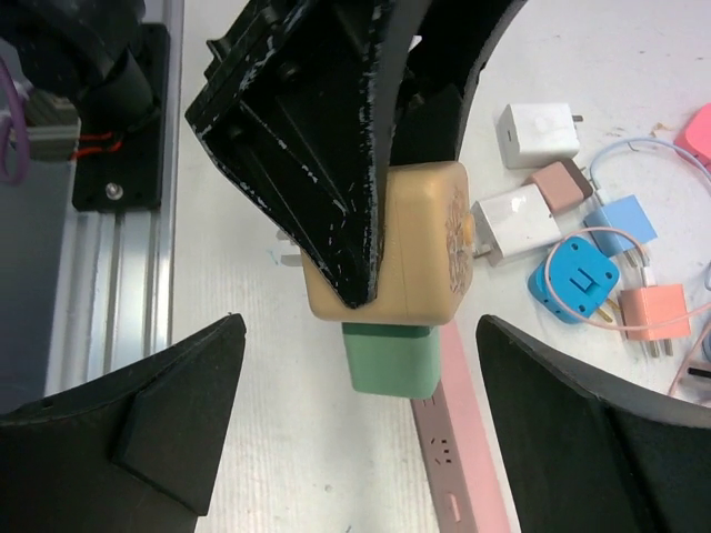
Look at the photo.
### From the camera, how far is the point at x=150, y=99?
375 mm.

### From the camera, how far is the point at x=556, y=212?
369 mm.

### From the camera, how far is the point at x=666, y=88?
442 mm.

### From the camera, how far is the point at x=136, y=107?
360 mm.

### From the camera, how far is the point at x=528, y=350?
108 mm.

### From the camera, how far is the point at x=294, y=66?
124 mm.

